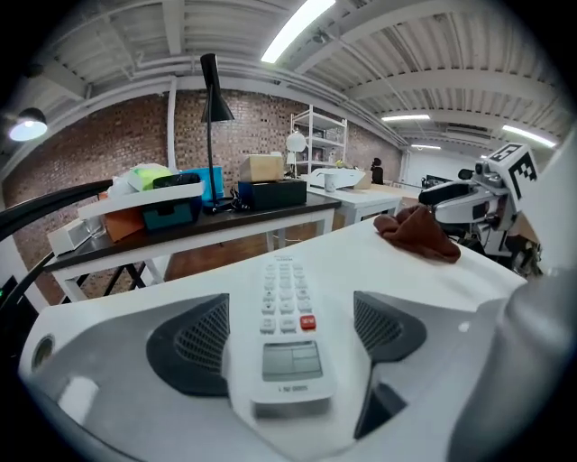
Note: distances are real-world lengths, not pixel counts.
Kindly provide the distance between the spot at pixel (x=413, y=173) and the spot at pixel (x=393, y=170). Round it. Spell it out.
ninety-one centimetres
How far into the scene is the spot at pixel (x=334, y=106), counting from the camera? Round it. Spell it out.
two hundred sixty-three centimetres
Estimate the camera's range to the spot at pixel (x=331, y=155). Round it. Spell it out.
two hundred forty-two centimetres
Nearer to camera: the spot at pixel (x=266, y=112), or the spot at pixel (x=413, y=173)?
the spot at pixel (x=266, y=112)
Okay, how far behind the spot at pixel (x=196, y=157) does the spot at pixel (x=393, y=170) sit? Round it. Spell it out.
three hundred twenty-seven centimetres
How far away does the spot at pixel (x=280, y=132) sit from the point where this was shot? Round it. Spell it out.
two hundred thirty-three centimetres
